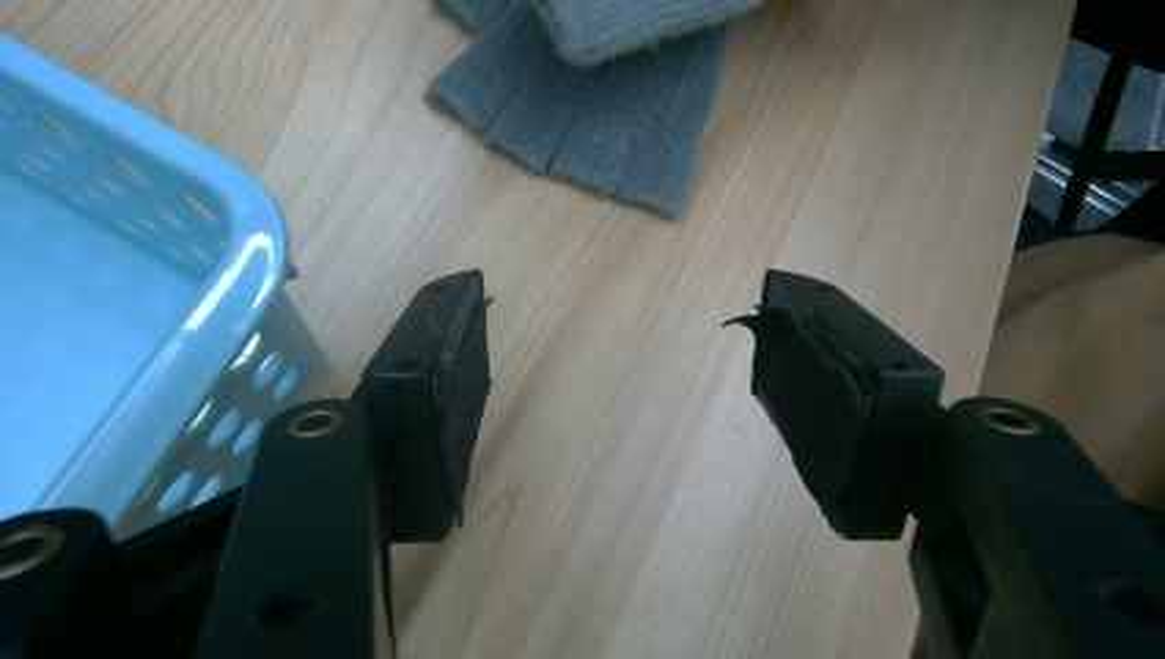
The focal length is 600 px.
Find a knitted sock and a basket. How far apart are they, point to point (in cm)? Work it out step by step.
Knitted sock: pixel (600, 124), depth ≈ 20.7 cm
Basket: pixel (160, 350), depth ≈ 8.6 cm
Gap in the image plane ≈ 10.1 cm
Depth gap = 20.7 - 8.6 = 12.1 cm
Distance = √(gap in the image plane² + depth gap²) = √(10.1² + 12.1²) = 15.8 cm
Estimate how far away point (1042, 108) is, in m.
0.26
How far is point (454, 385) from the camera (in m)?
0.09
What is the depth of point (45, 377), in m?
0.16
